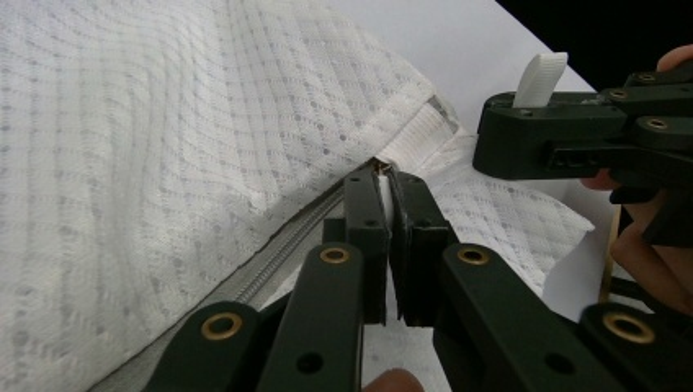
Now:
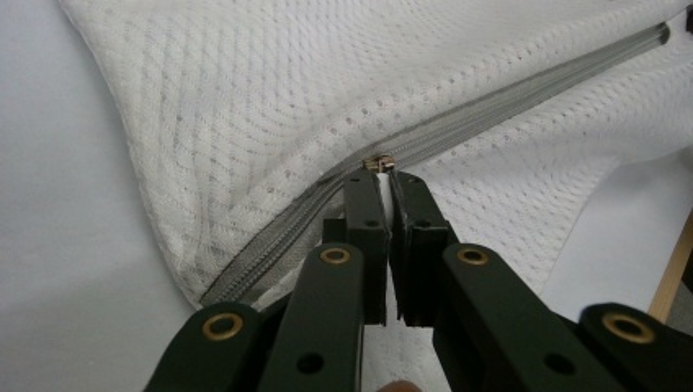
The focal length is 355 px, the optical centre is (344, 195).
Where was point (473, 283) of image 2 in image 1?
on the gripper
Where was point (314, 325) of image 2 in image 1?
on the gripper
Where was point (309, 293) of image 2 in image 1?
on the gripper
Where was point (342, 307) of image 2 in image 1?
on the gripper
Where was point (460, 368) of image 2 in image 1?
on the gripper
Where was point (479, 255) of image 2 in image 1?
on the gripper
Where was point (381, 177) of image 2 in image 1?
moved
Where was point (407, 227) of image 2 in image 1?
on the gripper
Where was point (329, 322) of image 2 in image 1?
on the gripper
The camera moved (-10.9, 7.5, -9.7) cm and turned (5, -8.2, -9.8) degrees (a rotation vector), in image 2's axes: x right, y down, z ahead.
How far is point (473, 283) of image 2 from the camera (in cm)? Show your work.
In image 1: it moves with the camera, so can't triangulate
Depth by eye ~ 6.4 cm
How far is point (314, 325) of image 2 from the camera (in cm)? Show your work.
In image 1: it moves with the camera, so can't triangulate
Depth by eye ~ 5.5 cm
